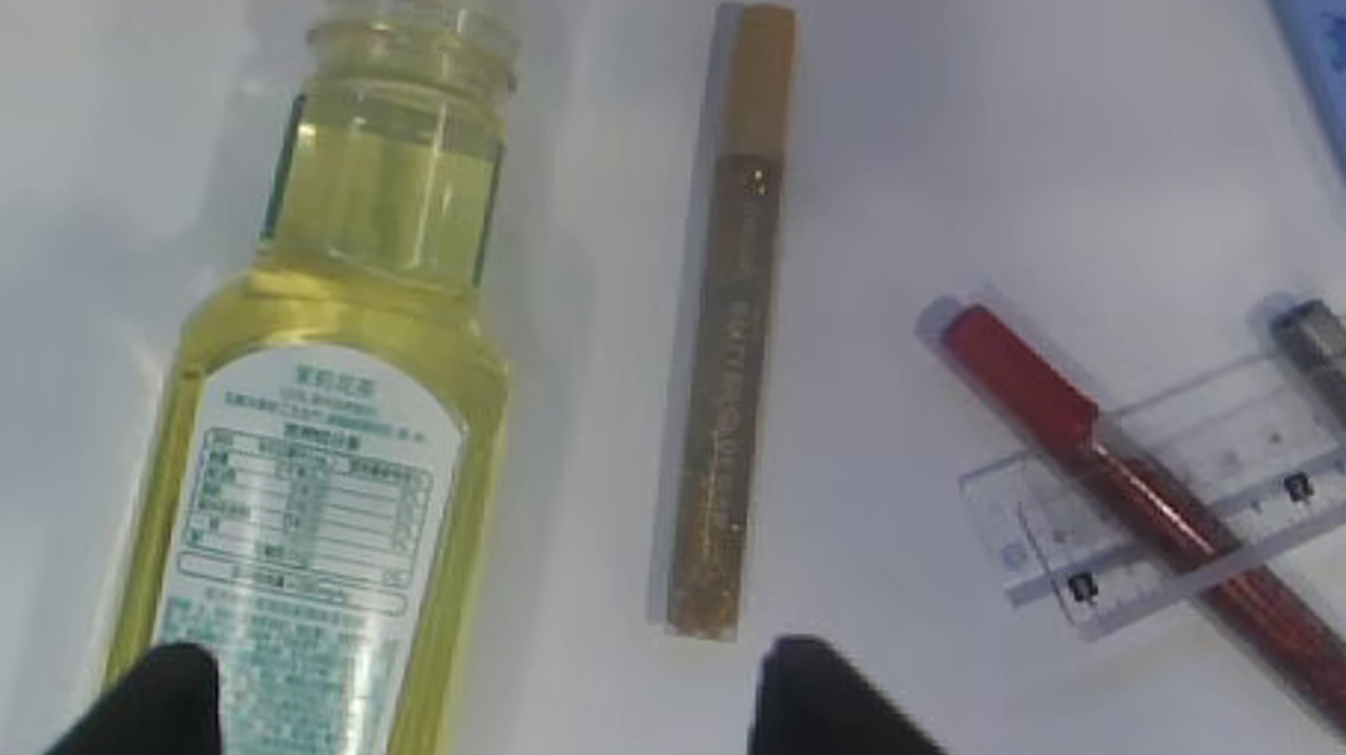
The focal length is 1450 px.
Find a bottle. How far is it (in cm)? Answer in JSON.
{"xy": [326, 458], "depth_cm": 23.6}
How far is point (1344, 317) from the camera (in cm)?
31.4
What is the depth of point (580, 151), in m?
0.306
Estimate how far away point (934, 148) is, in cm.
31.1
